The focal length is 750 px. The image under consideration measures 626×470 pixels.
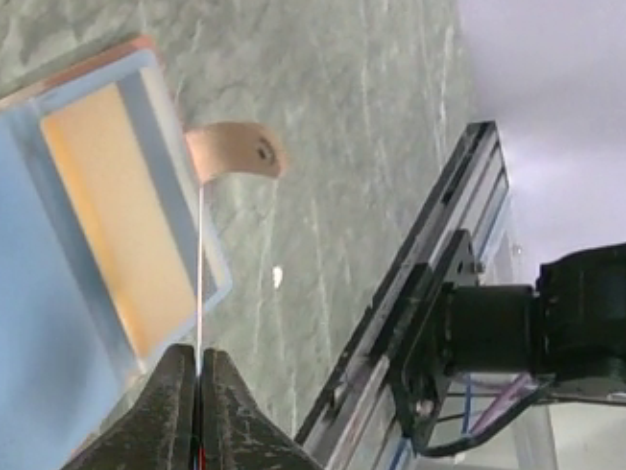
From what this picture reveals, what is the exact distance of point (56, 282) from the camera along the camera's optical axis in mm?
212

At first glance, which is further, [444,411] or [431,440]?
[444,411]

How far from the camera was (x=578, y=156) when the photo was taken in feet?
2.545

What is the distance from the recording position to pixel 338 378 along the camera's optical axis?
1.369ft

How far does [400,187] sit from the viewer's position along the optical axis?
523 mm

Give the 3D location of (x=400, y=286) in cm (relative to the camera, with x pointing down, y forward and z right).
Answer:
(3.5, 51.8, 5.7)

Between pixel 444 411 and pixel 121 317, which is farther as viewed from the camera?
pixel 444 411

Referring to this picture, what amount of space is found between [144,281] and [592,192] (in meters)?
0.639

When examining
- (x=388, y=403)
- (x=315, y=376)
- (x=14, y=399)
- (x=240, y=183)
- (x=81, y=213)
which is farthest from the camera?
(x=388, y=403)

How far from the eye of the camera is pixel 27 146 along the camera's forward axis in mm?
208

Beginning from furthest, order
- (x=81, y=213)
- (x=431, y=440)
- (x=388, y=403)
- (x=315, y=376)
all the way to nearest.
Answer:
(x=431, y=440)
(x=388, y=403)
(x=315, y=376)
(x=81, y=213)

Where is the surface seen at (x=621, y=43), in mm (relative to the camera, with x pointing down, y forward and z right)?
(-168, 708, 267)

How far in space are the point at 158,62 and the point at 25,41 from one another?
0.217ft

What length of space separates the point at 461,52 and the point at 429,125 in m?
0.137

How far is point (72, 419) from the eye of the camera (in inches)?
8.41

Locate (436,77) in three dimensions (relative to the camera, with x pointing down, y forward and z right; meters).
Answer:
(-0.124, 0.622, 0.096)

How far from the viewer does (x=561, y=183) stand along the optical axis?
0.796 m

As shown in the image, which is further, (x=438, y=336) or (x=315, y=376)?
(x=438, y=336)

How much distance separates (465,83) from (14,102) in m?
0.544

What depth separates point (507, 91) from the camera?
2.504 ft

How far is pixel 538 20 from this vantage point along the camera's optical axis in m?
0.720

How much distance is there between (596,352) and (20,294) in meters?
0.382

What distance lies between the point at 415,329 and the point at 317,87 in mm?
183
